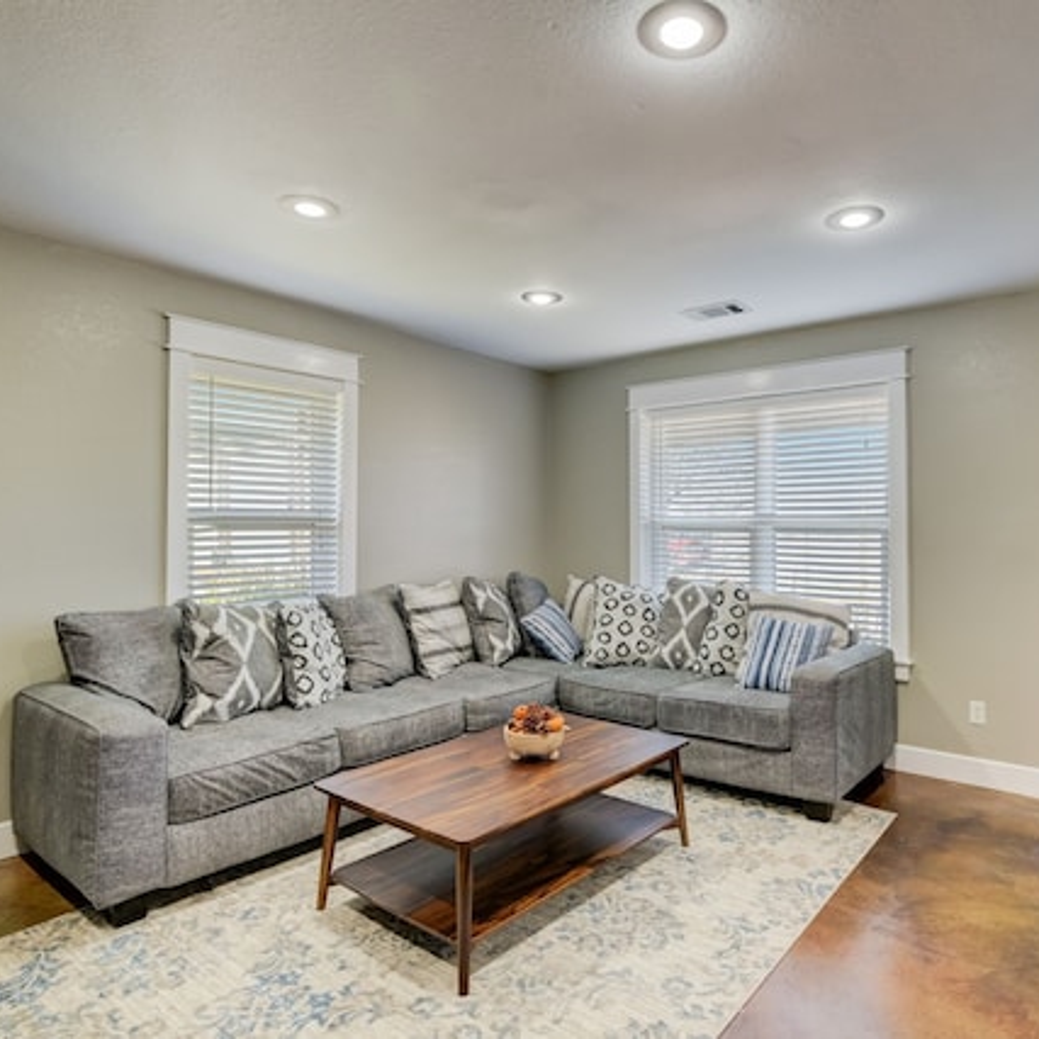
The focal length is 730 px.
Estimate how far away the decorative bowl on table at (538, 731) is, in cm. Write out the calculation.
Opposite edges: (502, 732), (566, 731)
Physical size ≈ 23.4 cm
Size in the image = √((566 − 502)² + (732 − 731)²) = 64 px
Distance = focal length × physical size / size in the image = 730 × 23.4 / 64 = 266.9 cm
